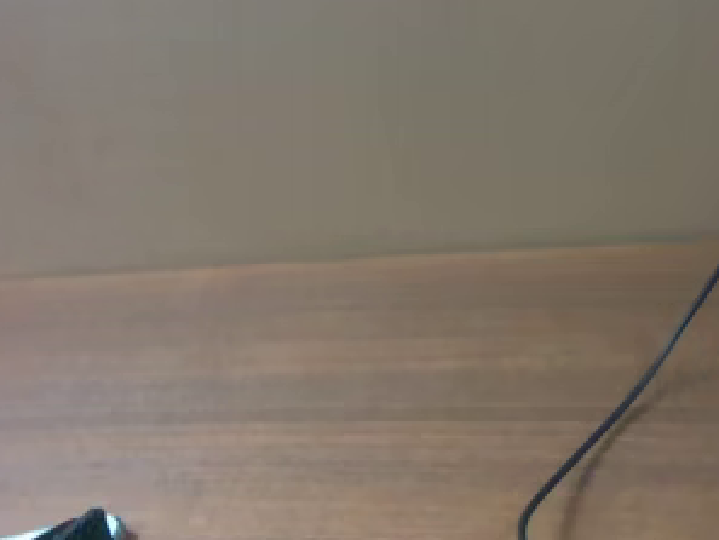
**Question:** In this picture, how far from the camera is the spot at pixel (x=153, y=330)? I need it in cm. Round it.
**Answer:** Around 63 centimeters

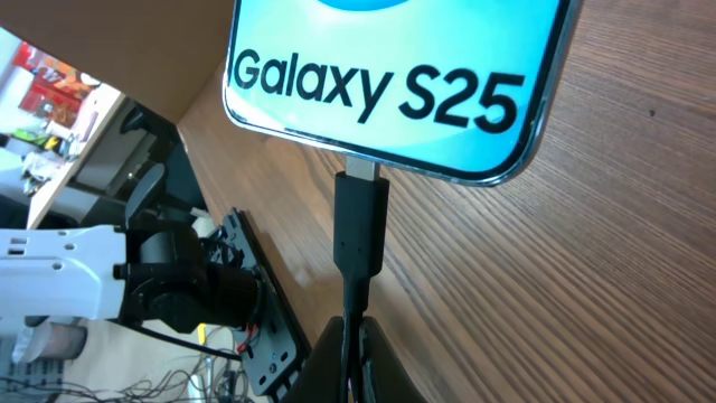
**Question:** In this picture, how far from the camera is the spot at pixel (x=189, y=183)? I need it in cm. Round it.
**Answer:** Around 138 centimeters

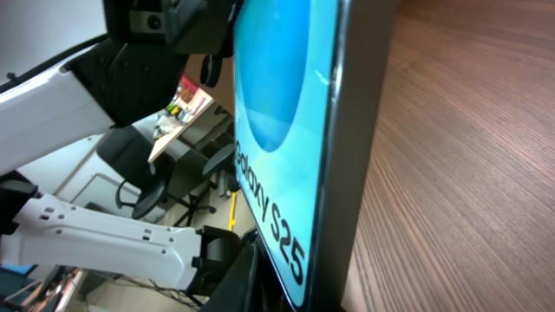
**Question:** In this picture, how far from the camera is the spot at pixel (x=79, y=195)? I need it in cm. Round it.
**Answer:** Around 302 centimeters

